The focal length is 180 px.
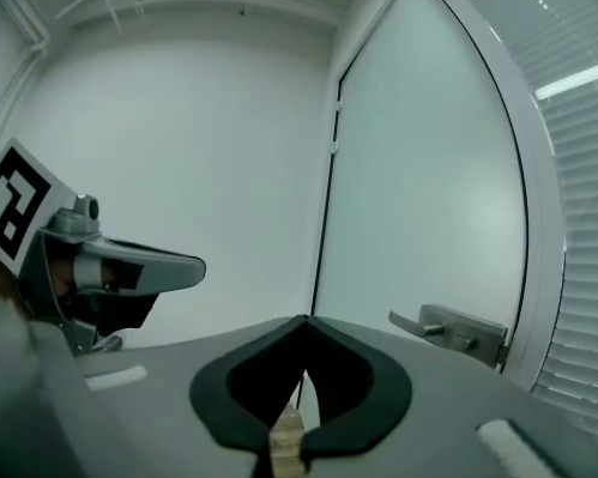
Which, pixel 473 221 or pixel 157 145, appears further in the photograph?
pixel 157 145

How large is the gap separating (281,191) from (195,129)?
26.75 inches

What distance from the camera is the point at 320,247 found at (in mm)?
969

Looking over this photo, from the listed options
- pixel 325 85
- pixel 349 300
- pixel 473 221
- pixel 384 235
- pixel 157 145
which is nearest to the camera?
pixel 473 221

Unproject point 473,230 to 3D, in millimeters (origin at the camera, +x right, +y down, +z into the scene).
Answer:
(293, -11, 229)

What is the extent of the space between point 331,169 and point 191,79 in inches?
46.88

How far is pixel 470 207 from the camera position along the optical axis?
0.237 m

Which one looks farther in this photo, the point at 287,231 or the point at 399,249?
the point at 287,231

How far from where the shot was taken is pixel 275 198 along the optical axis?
1105 mm

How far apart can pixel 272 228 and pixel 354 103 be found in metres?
0.845

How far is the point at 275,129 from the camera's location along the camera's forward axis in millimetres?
1090

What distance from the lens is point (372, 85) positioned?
0.599m

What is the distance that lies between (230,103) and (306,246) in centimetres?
106.9

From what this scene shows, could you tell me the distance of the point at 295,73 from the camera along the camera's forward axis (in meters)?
1.107

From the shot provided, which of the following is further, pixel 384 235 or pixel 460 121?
pixel 384 235

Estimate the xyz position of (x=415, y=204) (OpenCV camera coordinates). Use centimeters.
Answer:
(27.5, -8.1, 37.6)

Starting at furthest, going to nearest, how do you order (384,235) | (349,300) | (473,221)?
(349,300)
(384,235)
(473,221)

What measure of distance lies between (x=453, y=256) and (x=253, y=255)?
98.8 cm

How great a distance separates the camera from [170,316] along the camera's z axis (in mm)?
951

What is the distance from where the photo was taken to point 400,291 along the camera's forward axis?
0.389m

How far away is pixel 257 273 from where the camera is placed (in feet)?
3.570

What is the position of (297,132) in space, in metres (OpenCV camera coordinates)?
(-0.014, -0.738, 1.137)

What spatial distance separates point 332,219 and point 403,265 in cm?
52.2
